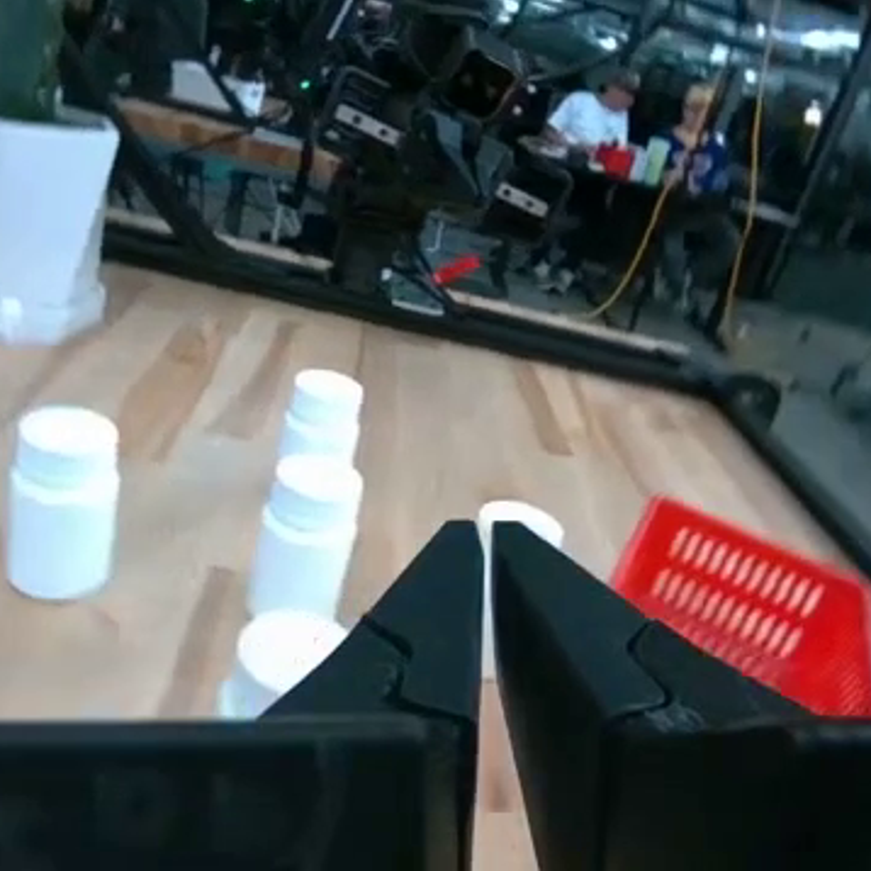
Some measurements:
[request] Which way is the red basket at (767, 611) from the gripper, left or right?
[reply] right
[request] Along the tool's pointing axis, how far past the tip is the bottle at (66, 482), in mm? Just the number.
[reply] 178
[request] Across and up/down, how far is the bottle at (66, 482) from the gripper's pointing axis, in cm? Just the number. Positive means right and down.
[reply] -14.8, 6.9
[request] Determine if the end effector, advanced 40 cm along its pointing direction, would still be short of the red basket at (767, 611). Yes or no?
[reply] no
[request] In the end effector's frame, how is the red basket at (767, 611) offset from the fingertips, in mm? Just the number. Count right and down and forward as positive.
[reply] 161, 172, 246
